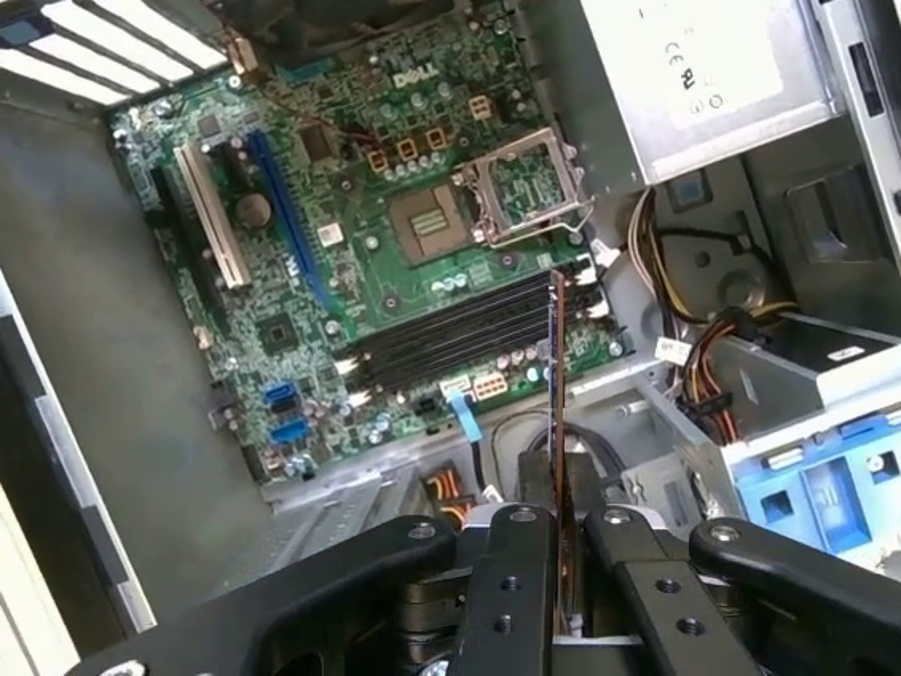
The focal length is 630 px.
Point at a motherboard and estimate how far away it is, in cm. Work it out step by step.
Pixel: (362, 214)
Endpoints: (183, 303), (575, 167)
Apparent span = sqrt((575 - 183)^2 + (303 - 167)^2) = 415 px
Real span ≈ 24.7 cm
Depth = focal length * real span / apparent span = 630 * 24.7 / 415 = 37.5 cm
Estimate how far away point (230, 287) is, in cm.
36.5
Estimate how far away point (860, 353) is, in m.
0.25
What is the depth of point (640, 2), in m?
0.23
